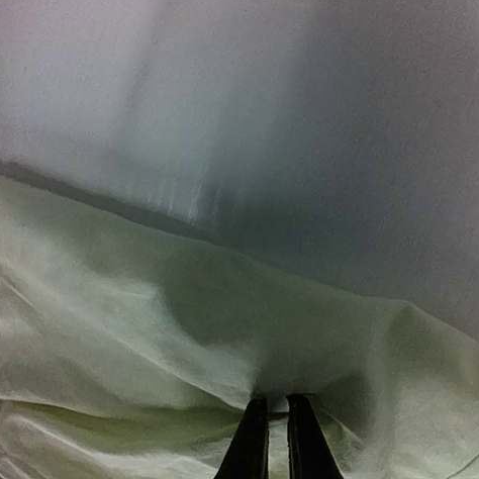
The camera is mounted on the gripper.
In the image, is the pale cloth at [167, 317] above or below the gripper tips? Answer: above
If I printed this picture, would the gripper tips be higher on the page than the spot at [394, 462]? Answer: yes
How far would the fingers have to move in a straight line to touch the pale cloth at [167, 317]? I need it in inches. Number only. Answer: 1.7
